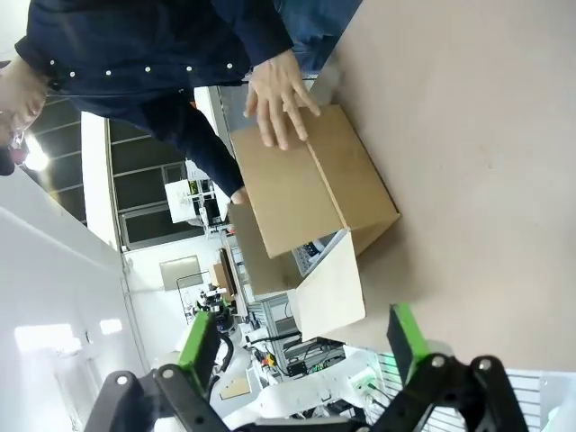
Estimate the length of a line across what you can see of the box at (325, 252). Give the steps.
True size ≈ 30.7 cm
Edge pixels: (289, 144), (349, 323)
Size in the image = √((349 - 289)² + (323 - 144)²) = 189 px
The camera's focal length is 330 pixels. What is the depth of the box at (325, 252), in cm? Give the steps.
Distance = focal length × true size / size in the image = 330 × 30.7 / 189 = 53.6 cm
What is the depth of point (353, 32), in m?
0.49
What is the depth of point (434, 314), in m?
0.47
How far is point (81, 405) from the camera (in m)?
2.08
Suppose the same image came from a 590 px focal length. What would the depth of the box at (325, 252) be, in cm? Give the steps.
Distance = focal length × true size / size in the image = 590 × 30.7 / 189 = 95.8 cm
